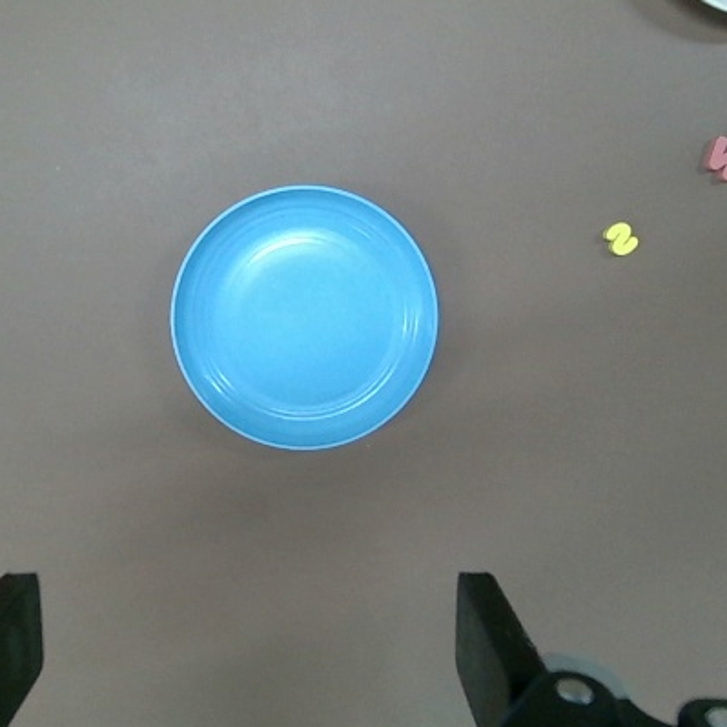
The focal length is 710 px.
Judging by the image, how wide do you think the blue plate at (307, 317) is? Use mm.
Maybe 198 millimetres.

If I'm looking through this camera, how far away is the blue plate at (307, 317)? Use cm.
That's 54.0 centimetres.

